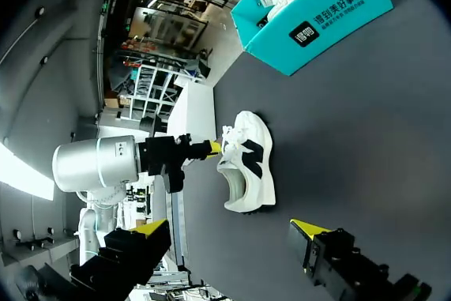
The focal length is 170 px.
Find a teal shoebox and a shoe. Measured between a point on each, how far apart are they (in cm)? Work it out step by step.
Teal shoebox: pixel (301, 28), depth ≈ 24.0 cm
Shoe: pixel (246, 143), depth ≈ 42.0 cm
Gap in the image plane ≈ 25.6 cm
Depth gap = 42.0 - 24.0 = 18.0 cm
Straight-line distance = √(gap in the image plane² + depth gap²) = √(25.6² + 18.0²) = 31.3 cm
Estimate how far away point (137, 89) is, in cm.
326.8
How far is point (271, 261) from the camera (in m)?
0.38
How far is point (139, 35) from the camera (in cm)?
342.4
